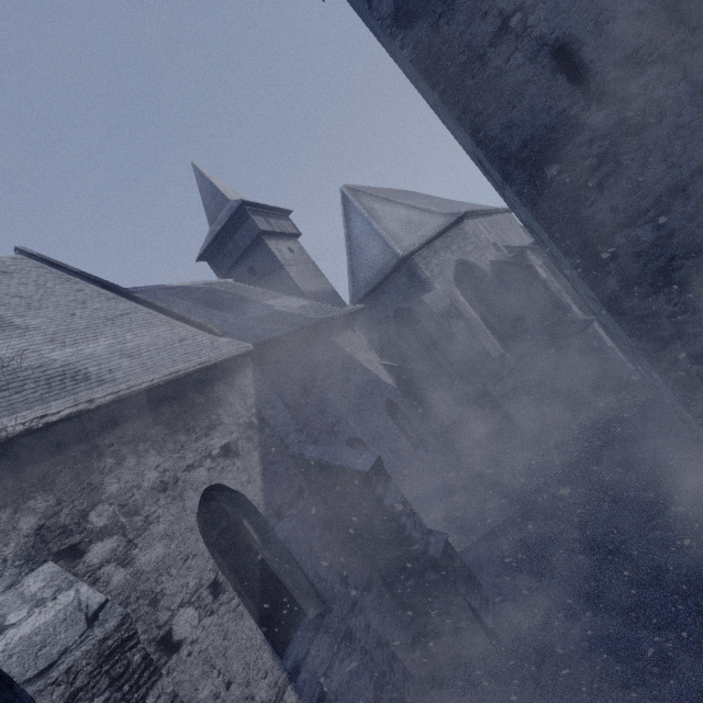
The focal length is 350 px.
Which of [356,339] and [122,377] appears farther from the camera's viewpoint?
[356,339]

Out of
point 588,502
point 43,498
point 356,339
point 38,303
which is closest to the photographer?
point 43,498

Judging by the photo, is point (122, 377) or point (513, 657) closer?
point (122, 377)

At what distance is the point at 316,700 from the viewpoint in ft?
15.5

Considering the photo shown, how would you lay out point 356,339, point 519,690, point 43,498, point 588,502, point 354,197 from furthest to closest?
1. point 354,197
2. point 356,339
3. point 588,502
4. point 519,690
5. point 43,498

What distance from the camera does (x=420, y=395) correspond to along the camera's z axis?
12.5m

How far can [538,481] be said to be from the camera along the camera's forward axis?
980 centimetres

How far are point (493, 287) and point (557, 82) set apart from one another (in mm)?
7922

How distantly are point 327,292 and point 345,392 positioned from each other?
10.5 m

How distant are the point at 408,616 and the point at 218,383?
564 centimetres

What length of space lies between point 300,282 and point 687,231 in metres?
15.1

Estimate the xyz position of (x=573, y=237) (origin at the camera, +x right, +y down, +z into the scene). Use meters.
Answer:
(3.24, -1.65, 5.11)

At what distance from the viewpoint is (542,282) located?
11.4 metres

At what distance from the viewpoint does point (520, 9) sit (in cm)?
479

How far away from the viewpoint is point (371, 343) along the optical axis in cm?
1553

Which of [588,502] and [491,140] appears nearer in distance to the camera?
[491,140]

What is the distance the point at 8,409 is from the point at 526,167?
294 inches

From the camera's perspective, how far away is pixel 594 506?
24.7 ft

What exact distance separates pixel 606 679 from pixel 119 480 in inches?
269

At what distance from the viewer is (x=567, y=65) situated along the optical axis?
15.5 feet

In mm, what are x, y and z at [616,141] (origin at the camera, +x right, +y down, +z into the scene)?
(3532, -2801, 4680)

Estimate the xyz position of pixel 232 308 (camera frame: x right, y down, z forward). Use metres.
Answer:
(-3.63, -1.32, 10.72)

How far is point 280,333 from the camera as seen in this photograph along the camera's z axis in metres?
8.54
